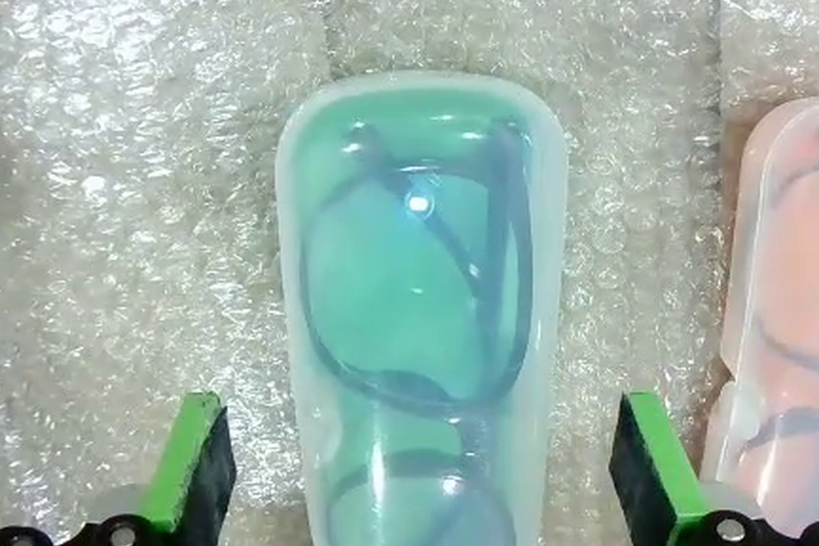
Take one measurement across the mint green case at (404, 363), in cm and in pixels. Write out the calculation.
True size ≈ 6.4 cm
Opposite edges: (291, 363), (552, 363)
Size in pixels = 552 − 291 = 261 px
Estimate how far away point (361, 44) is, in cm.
14.8
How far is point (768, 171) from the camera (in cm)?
14.9
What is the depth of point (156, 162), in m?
0.15
